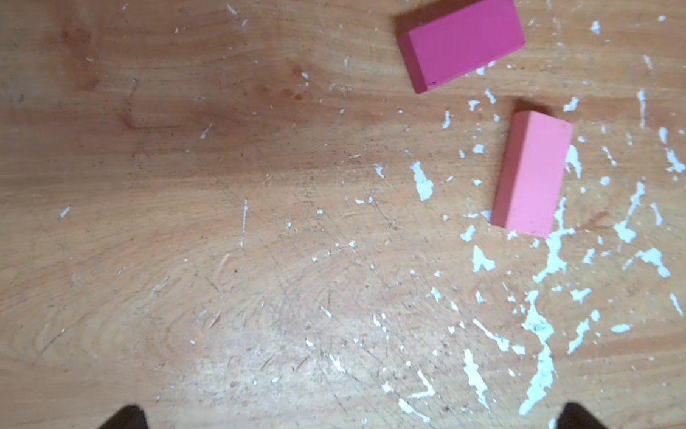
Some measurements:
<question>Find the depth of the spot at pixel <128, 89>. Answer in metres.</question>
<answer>0.18 metres.</answer>
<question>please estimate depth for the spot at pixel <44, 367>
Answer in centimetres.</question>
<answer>18 centimetres.</answer>
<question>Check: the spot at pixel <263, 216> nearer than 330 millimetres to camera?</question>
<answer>Yep.</answer>
